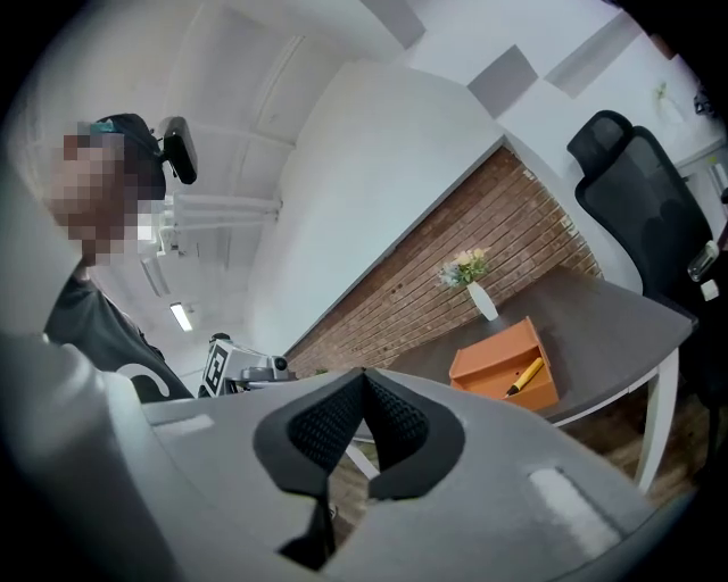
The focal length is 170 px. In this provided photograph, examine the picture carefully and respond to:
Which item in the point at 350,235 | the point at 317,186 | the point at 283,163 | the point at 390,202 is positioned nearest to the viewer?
the point at 390,202

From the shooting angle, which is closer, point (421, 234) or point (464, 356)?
point (464, 356)

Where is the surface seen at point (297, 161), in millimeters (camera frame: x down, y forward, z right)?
(-1291, 1467, -703)

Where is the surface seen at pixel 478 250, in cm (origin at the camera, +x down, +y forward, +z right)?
(-16.5, 67.8, 49.8)

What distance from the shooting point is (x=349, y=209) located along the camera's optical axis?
1179 mm

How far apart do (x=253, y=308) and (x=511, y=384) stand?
3.921 m

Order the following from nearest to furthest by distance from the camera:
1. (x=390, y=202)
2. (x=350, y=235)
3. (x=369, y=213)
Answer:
(x=390, y=202) → (x=369, y=213) → (x=350, y=235)

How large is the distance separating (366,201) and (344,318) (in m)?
1.068

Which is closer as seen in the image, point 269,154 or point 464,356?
point 464,356

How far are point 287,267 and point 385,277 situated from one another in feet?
4.056

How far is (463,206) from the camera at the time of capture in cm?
83.6

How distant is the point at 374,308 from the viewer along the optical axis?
4.538ft

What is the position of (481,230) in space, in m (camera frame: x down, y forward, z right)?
(-0.313, 0.809, 0.628)

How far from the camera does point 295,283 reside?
1.846 m

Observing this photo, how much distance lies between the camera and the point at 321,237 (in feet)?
4.664

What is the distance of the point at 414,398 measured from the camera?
67mm

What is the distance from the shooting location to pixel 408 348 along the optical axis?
4.103 feet

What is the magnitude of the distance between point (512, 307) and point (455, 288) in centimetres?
35.1

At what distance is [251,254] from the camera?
8.147 ft

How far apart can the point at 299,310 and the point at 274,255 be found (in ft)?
2.656

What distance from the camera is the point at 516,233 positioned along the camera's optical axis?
696mm

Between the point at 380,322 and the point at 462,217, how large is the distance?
0.954 meters

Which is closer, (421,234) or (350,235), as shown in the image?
(421,234)
